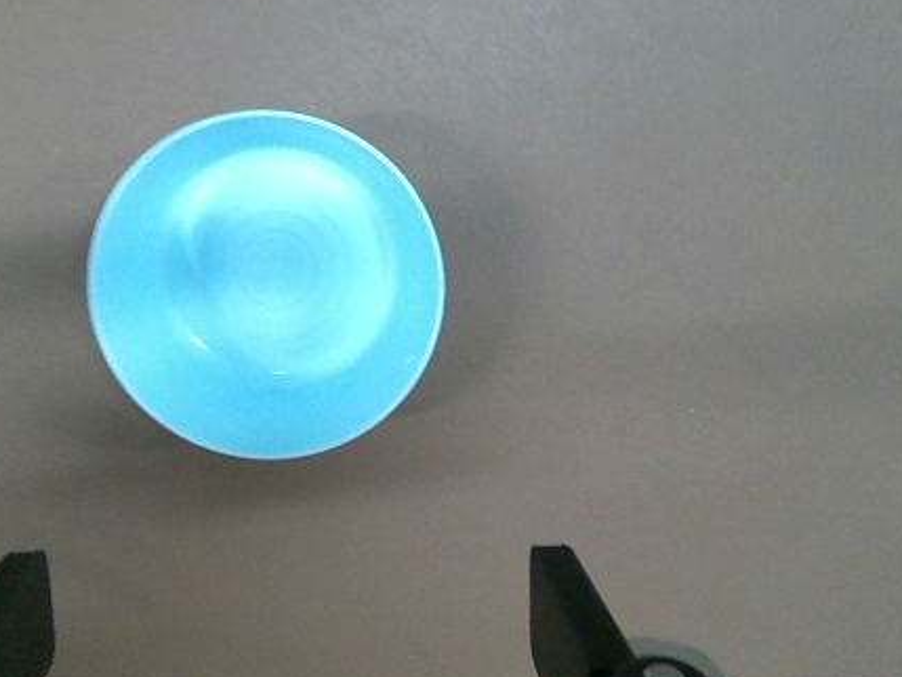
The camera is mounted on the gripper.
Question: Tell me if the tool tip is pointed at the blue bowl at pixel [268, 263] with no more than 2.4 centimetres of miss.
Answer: No

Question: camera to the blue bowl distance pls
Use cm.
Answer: Approximately 32.2 centimetres

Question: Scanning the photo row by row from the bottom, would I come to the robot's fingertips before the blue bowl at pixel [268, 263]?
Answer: Yes

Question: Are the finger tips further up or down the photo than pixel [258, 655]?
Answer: Up

